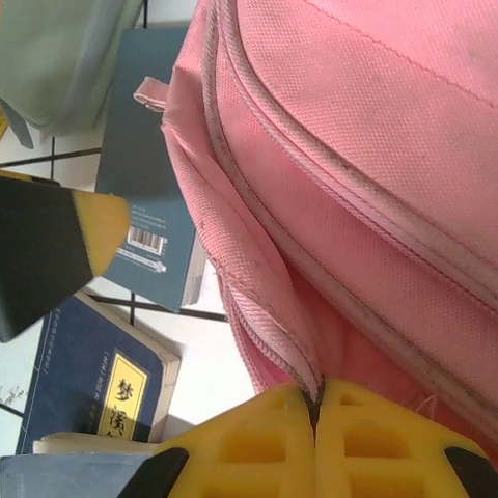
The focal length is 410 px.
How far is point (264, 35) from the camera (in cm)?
12.5
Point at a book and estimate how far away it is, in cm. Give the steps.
Pixel: (159, 259)
Edges: (133, 31), (157, 303)
Span in the image = sqrt((157 - 133)**2 + (303 - 31)**2) = 273 px
Actual span ~ 16.1 cm
Depth = focal length * actual span / span in the image = 410 * 16.1 / 273 = 24.2 cm
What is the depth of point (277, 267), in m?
0.12
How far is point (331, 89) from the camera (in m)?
0.12
